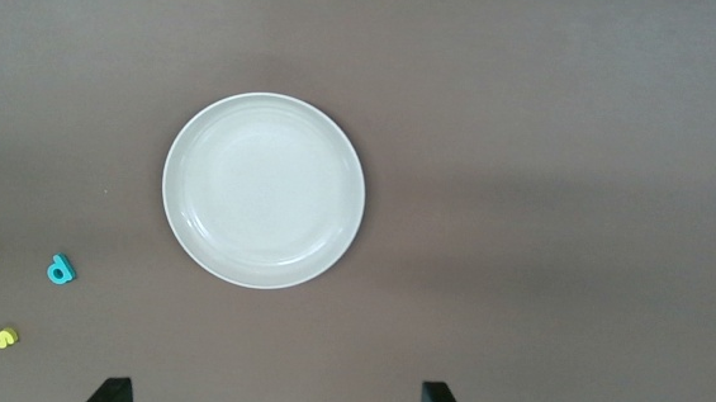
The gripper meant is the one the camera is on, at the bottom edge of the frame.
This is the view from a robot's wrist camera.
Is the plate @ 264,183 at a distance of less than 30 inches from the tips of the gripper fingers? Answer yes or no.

yes

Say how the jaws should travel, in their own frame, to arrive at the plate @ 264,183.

left: 1.4 inches, up: 2.0 inches, forward: 13.6 inches

